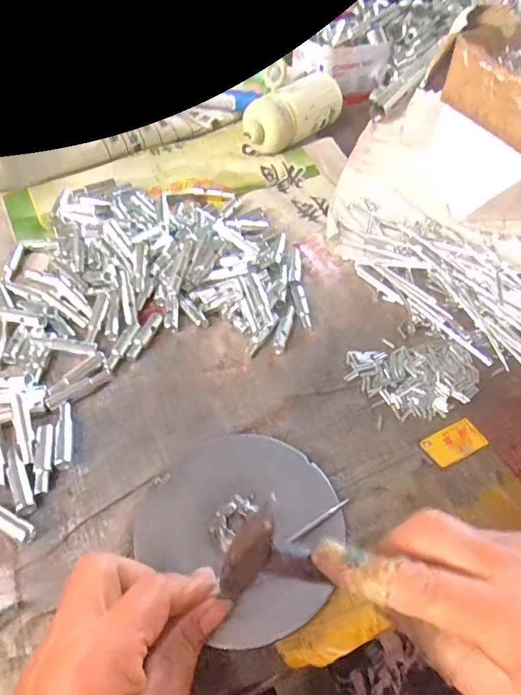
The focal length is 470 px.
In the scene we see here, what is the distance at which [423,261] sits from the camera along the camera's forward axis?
461 mm

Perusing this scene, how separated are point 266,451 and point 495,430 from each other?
17.0 cm

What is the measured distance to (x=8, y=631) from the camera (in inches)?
10.15

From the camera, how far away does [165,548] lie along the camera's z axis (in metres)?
0.284

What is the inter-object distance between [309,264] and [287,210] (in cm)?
9.9

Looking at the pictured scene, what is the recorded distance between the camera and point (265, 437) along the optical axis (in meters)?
0.339

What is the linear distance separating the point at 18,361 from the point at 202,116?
1.492 feet

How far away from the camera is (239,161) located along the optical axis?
23.63 inches

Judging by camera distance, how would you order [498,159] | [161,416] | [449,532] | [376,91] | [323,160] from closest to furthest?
[449,532]
[161,416]
[498,159]
[323,160]
[376,91]

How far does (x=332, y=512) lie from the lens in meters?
0.295

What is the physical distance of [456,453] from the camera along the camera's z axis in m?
0.334

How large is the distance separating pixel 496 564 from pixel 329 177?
49.8cm

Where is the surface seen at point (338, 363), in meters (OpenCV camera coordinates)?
(0.065, 0.013, 0.392)

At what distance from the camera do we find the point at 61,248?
48.1cm

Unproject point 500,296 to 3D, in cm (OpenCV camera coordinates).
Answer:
(21.8, -4.6, 42.9)

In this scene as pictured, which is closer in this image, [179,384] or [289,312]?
[179,384]

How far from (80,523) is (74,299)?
0.679ft

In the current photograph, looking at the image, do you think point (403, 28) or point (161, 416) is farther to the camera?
point (403, 28)

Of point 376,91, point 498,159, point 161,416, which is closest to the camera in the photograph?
point 161,416

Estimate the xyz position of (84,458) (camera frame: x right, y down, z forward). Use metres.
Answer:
(-0.124, 0.078, 0.333)

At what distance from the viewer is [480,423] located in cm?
35.2

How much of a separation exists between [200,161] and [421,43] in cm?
40.0

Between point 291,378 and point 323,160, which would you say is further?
point 323,160
